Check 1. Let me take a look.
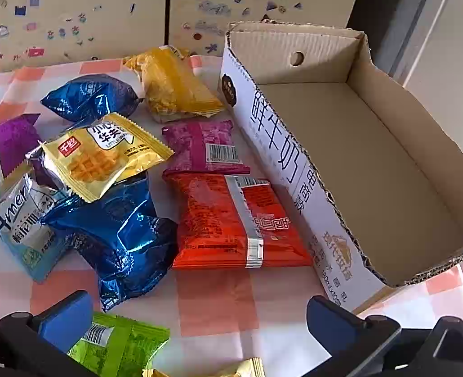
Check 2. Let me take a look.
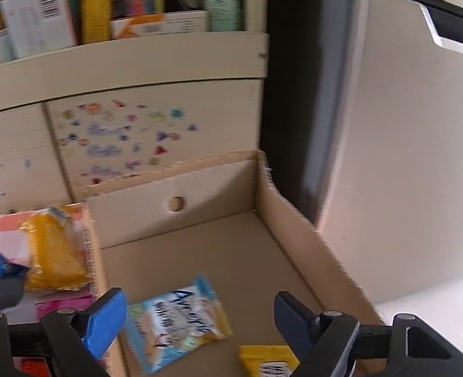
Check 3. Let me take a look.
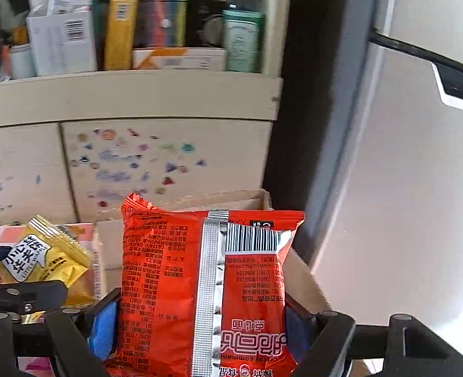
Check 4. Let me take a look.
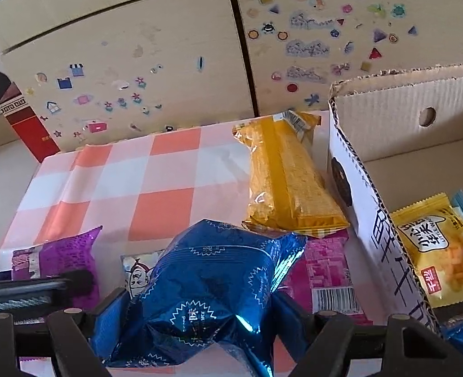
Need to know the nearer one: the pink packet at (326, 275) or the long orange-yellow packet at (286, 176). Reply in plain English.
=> The pink packet sits closer.
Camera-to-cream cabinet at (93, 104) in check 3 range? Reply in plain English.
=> 36.4 cm from the camera.
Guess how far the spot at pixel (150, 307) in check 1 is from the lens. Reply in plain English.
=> 21.7 cm.
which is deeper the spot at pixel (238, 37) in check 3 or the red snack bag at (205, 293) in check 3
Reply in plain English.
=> The spot at pixel (238, 37) in check 3 sits farther back.
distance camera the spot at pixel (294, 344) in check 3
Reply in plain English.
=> Looks like 10.5 cm.
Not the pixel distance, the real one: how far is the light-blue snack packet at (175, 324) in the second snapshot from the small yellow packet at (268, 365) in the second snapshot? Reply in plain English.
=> I'd say 8.3 cm.
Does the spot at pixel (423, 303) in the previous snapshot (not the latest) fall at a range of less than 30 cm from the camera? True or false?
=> false
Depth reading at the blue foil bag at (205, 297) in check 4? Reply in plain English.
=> That's 11.2 cm.
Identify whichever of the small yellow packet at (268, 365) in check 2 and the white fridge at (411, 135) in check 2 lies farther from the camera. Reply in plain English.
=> It's the white fridge.
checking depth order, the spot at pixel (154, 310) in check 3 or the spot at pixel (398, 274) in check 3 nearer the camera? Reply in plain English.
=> The spot at pixel (154, 310) in check 3 is closest.
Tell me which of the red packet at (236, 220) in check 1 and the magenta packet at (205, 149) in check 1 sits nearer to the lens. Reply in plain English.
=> The red packet, it seems.
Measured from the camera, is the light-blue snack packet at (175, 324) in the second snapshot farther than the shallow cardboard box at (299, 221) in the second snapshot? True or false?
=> false
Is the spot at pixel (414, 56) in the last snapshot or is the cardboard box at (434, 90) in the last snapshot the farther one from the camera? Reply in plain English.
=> I think the spot at pixel (414, 56) in the last snapshot.
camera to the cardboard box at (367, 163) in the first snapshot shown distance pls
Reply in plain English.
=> The camera is 33.4 cm from the cardboard box at (367, 163) in the first snapshot shown.
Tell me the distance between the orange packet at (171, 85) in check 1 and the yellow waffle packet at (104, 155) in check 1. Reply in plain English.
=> Approximately 12.9 cm.
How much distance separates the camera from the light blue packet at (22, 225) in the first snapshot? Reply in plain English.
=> Somewhere near 22.2 cm.
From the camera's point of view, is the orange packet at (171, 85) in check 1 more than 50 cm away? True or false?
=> false
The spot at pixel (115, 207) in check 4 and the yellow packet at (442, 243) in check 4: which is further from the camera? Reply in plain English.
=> Probably the spot at pixel (115, 207) in check 4.
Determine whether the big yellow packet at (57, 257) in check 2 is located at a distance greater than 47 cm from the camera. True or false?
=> false
